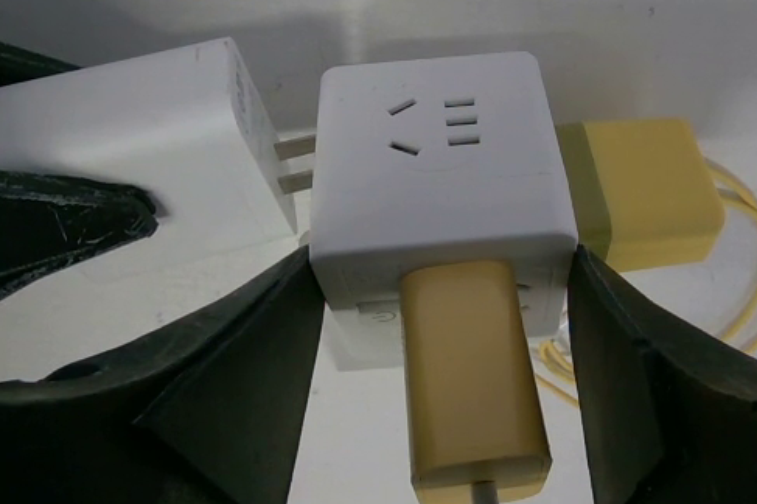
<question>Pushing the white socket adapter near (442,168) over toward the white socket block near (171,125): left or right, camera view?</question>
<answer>left</answer>
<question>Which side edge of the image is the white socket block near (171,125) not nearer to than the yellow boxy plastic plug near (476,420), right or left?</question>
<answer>right</answer>
